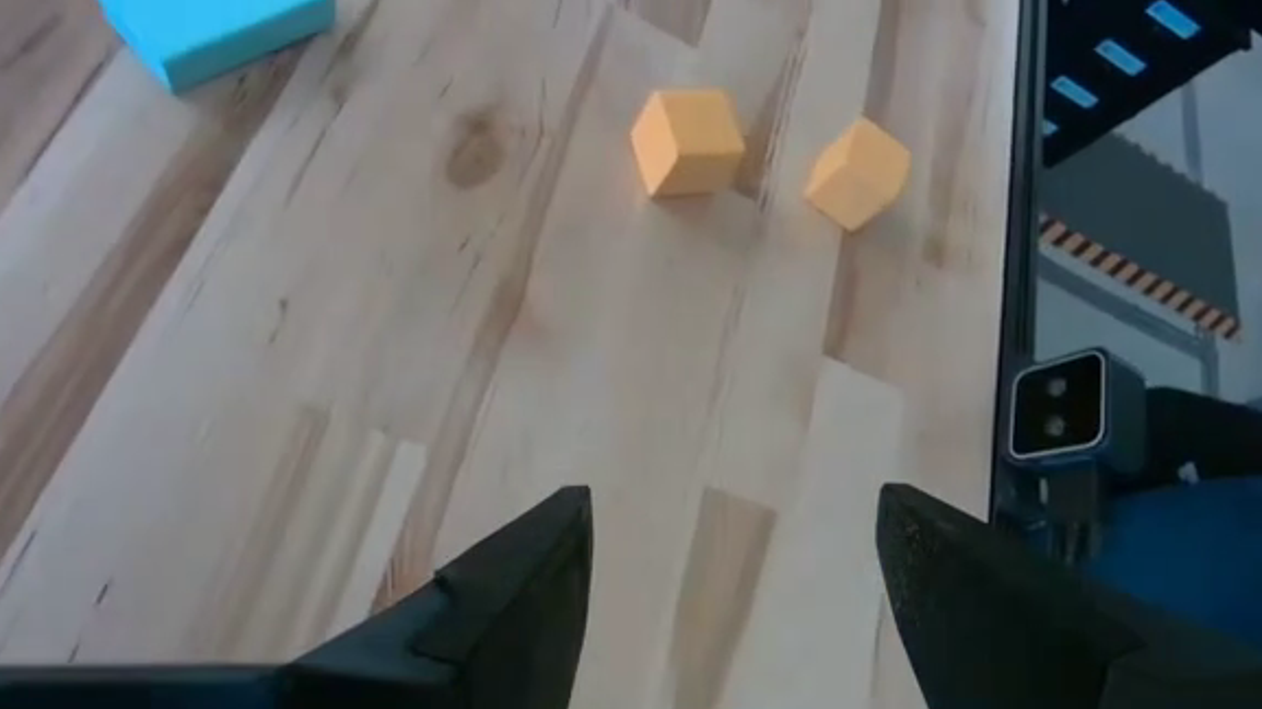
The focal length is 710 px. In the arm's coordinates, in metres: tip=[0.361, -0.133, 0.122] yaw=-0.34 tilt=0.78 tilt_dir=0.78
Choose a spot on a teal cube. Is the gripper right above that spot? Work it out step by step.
Teal cube: pixel (191, 38)
Going straight down, the gripper lands at: (548, 585)
Gap right in the picture ≈ -0.126 m
Gap up in the picture ≈ 0.157 m
Picture right, in the arm's axes = (cos(yaw), sin(yaw)) = (cos(-0.34), sin(-0.34)) = (0.943, -0.333)
Picture up, in the arm's axes = (-sin(yaw), cos(yaw)) = (0.333, 0.943)
Move = gap right × picture right + gap up × picture up = -0.126 × (0.943, -0.333) + 0.157 × (0.333, 0.943) = (-0.067, 0.190) m
Goal = tip + move = (0.361, -0.133) + (-0.067, 0.190) = (0.294, 0.057) m
Distance to move = √((-0.067)² + 0.190²) = 0.201 m
Lined up (within 0.02 m)? 0.201 ≥ 0.02, so no
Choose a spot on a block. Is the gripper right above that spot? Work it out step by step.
Block: pixel (687, 138)
Going straight down, the gripper lands at: (548, 585)
Gap right in the picture ≈ 0.034 m
Gap up in the picture ≈ 0.158 m
Picture right, in the arm's axes = (cos(yaw), sin(yaw)) = (cos(-0.34), sin(-0.34)) = (0.943, -0.333)
Picture up, in the arm's axes = (-sin(yaw), cos(yaw)) = (0.333, 0.943)
Move = gap right × picture right + gap up × picture up = 0.034 × (0.943, -0.333) + 0.158 × (0.333, 0.943) = (0.085, 0.138) m
Goal = tip + move = (0.361, -0.133) + (0.085, 0.138) = (0.446, 0.005) m
Distance to move = √(0.085² + 0.138²) = 0.162 m
Lined up (within 0.02 m)? 0.162 ≥ 0.02, so no
